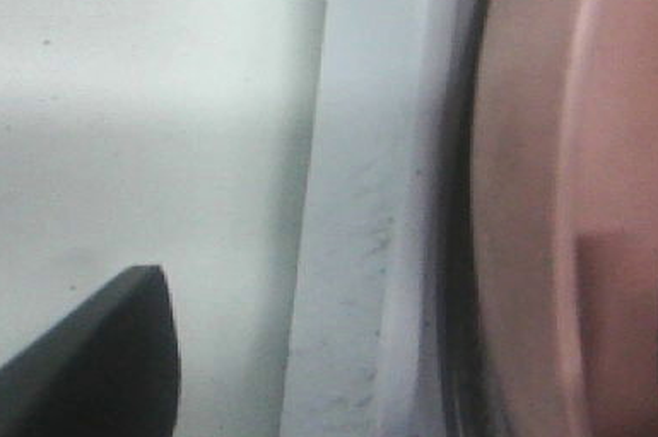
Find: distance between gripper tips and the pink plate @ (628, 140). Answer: 5.5 centimetres
